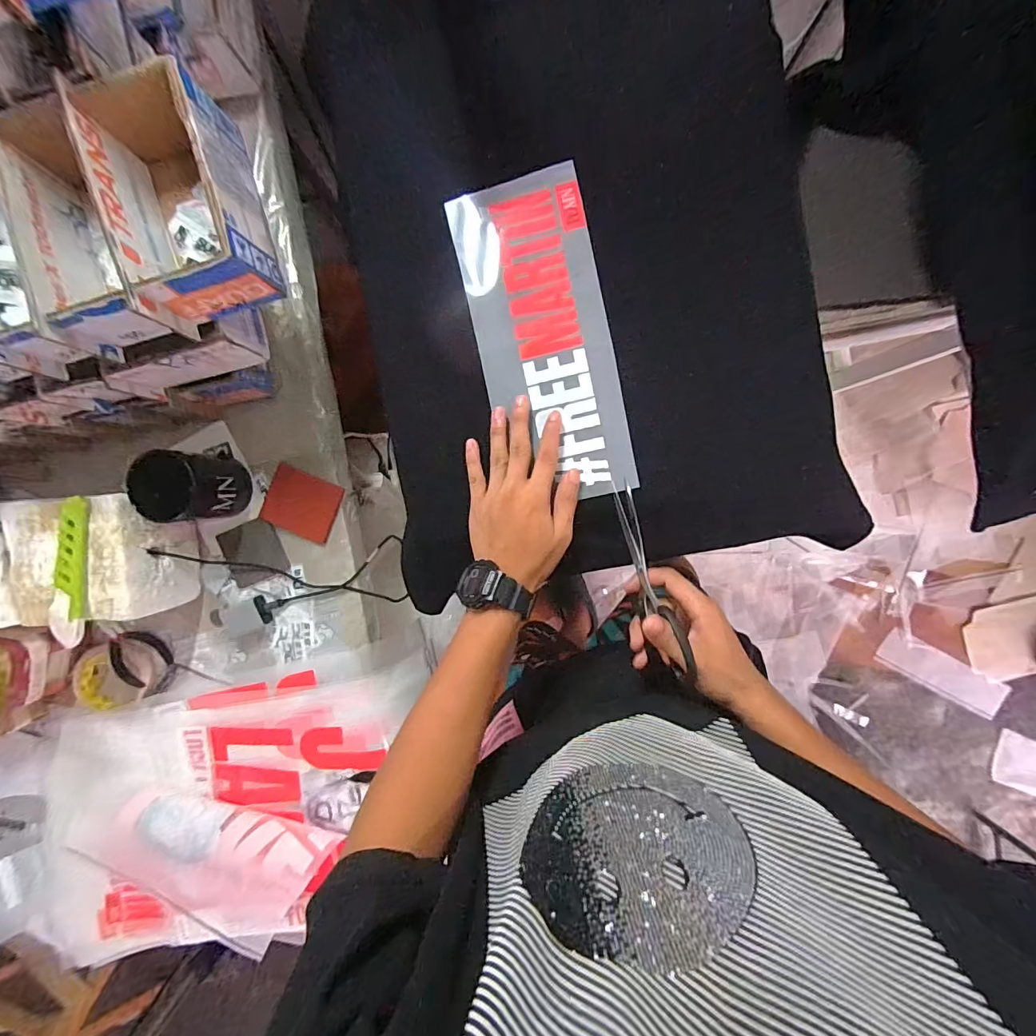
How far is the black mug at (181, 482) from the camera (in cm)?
54.2
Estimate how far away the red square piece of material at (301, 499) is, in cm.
58.6
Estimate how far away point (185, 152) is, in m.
0.34
